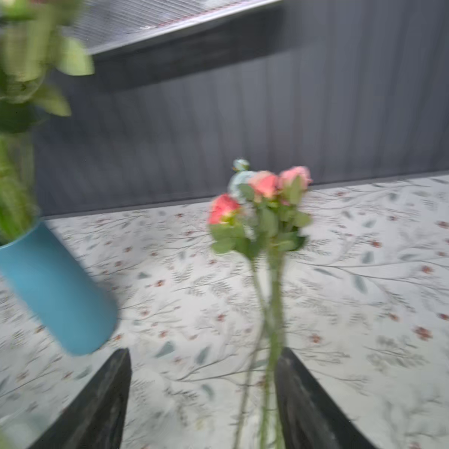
If an object at the centre and the leaf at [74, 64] were listed from right to left, would the leaf be listed after or before the centre object?
After.
With y measured upward from the image's bottom edge, is the y of the leaf less than the y of the blue vase?
No.
If the camera swivels sideways, in which direction, left or right, is the blue vase lost before it is ever centred?
Right.
Assuming x increases rightward, does the blue vase have a larger x-coordinate than the image's centre pixel?
No.
Which side of the leaf is its far side from the gripper, left or right, as the camera sees it?
Left.
